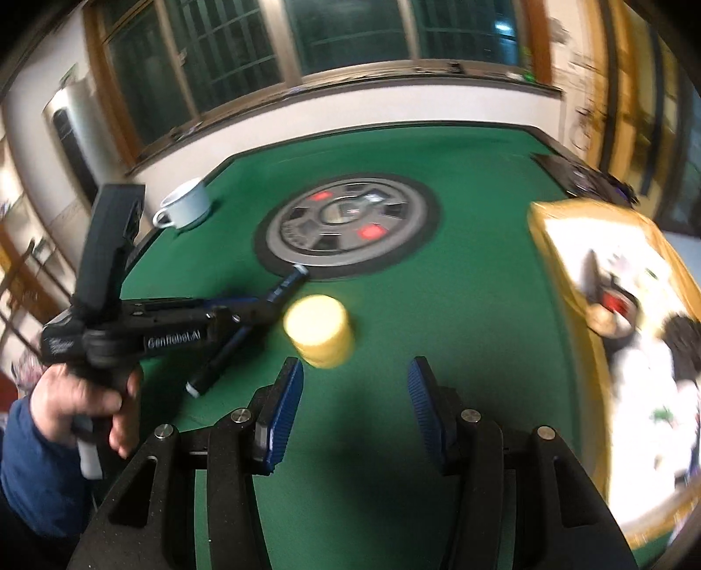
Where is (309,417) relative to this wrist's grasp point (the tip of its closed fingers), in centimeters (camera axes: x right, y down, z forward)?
(-2.9, 4.2, 3.2)

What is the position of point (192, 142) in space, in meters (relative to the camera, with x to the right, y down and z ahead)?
(-0.913, -0.884, 1.158)

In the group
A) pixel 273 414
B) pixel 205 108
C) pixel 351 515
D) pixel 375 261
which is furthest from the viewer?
pixel 205 108

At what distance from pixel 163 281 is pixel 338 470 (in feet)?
1.086

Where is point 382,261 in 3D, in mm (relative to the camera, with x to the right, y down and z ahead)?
(28, -32, 244)

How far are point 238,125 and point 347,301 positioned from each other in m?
1.399

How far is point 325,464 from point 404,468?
0.155 feet

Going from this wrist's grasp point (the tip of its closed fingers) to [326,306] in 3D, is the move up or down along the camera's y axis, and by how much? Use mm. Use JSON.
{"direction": "up", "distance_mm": 30}

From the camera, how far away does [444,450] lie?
67mm

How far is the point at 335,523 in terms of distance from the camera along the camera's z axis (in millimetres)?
113

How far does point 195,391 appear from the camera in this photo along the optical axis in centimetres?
17.6

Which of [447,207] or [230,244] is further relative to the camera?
[230,244]

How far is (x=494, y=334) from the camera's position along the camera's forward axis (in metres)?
0.174

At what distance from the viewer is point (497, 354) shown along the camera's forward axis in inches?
6.45

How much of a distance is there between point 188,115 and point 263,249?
62.34 inches

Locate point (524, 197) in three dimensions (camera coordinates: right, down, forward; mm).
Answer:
(227, -131, 283)

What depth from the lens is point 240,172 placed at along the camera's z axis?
0.539 metres

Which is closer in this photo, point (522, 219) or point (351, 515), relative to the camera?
point (351, 515)

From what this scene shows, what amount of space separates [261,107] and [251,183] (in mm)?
972

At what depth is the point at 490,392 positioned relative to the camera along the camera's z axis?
14.8cm

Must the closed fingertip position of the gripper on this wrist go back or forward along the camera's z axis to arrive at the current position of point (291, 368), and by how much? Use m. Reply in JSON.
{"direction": "back", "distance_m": 0.022}

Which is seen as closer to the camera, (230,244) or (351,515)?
(351,515)

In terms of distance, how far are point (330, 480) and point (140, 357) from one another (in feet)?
0.414

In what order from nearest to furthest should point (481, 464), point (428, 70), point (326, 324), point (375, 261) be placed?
1. point (481, 464)
2. point (326, 324)
3. point (375, 261)
4. point (428, 70)

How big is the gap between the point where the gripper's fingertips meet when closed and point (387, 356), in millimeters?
58

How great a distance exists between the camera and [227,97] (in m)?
1.152

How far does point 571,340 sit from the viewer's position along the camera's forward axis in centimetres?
14.5
